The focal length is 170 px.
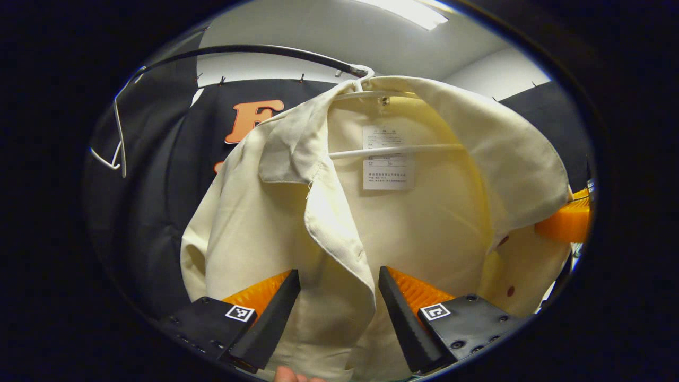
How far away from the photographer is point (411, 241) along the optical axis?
0.144 metres

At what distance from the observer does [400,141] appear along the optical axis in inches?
6.49

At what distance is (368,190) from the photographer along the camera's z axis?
0.165m

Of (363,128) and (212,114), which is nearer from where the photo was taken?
(363,128)

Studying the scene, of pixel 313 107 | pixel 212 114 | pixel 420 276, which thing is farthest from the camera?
pixel 212 114

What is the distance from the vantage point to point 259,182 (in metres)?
0.174

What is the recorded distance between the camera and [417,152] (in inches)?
6.27

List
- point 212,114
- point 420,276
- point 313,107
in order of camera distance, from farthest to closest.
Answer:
point 212,114 → point 313,107 → point 420,276

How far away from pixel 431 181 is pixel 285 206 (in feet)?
0.493

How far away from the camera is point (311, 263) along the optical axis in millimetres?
148

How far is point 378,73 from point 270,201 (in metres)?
2.286

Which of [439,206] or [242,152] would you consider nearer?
[439,206]

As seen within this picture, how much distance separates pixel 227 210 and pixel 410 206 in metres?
0.194

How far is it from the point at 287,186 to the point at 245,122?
0.769m

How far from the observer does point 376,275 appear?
0.141 metres

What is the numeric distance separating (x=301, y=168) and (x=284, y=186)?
0.038 metres

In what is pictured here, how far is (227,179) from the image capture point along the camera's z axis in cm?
17.9

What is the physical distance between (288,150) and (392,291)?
16.9cm

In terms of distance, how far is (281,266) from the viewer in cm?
14.7

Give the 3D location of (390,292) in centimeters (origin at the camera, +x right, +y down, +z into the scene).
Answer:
(3.7, 8.2, 10.0)

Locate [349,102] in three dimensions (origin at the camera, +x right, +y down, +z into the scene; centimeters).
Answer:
(1.3, -12.9, 18.4)

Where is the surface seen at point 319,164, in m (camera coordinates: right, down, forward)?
(-0.018, -0.029, 0.149)

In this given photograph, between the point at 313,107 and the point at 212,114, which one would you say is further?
the point at 212,114
